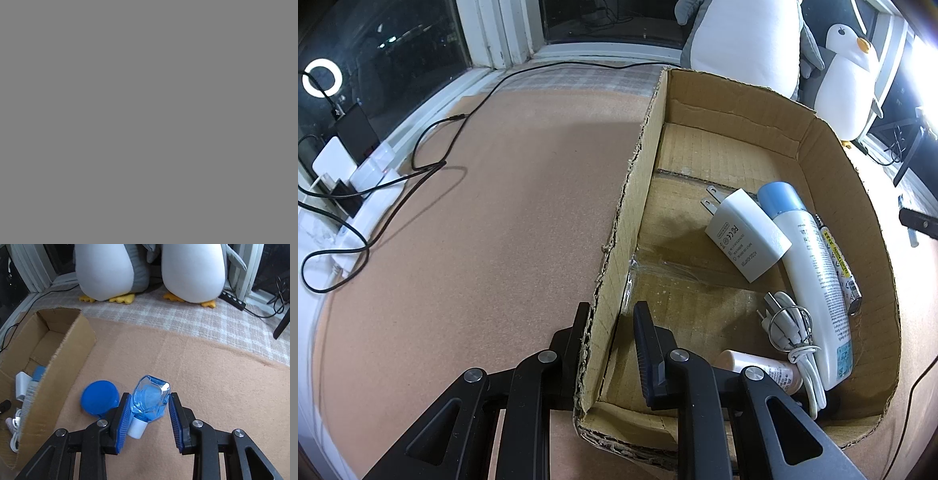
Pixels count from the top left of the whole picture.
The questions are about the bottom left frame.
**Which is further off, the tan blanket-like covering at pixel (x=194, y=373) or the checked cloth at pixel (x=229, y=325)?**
The checked cloth.

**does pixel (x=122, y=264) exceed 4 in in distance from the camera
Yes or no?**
yes

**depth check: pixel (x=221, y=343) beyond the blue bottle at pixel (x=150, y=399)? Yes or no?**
yes

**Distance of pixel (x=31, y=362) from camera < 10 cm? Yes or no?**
no

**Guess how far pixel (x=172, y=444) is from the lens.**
The camera is 13.8 cm from pixel (x=172, y=444).

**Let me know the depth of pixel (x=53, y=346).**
It's about 23.4 cm away.

